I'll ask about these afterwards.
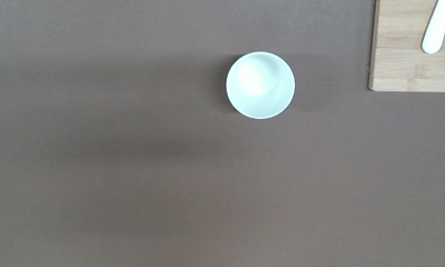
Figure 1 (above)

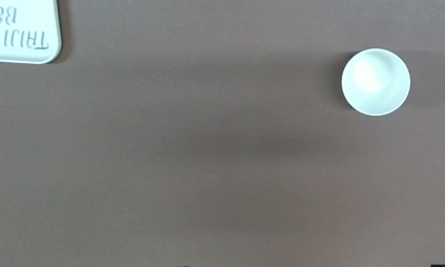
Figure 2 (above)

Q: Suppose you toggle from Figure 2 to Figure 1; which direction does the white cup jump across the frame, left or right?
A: left
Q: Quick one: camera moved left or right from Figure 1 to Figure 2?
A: left
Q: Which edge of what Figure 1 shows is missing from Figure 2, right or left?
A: right
